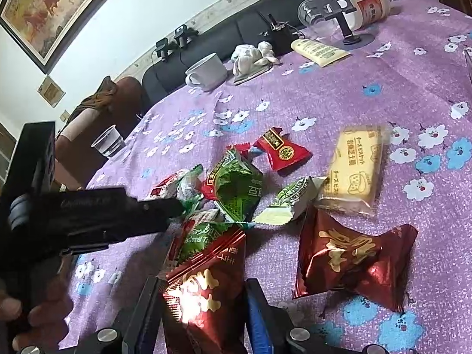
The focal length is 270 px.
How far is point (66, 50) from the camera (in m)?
1.776
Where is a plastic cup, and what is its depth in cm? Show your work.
Location: (109, 142)
Edge pixels: (99, 153), (120, 133)
Apparent span = √((120 - 99)² + (153 - 133)²) = 29 px
Actual span ≈ 6.6 cm
Depth = focal length × actual span / apparent span = 270 × 6.6 / 29 = 61.4 cm
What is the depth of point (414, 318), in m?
0.085
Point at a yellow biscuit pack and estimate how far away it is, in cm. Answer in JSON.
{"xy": [356, 170], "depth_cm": 15.4}
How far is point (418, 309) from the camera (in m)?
0.086
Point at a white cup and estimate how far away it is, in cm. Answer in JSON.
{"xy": [208, 71], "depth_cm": 52.0}
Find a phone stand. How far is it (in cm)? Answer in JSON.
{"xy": [343, 11], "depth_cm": 27.2}
